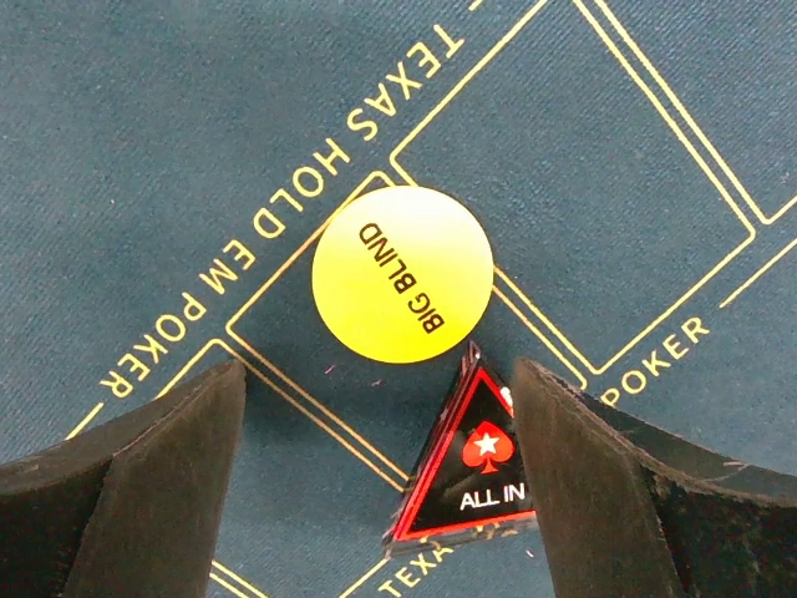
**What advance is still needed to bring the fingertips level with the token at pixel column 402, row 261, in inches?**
0.9 in

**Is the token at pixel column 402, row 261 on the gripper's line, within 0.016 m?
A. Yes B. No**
B

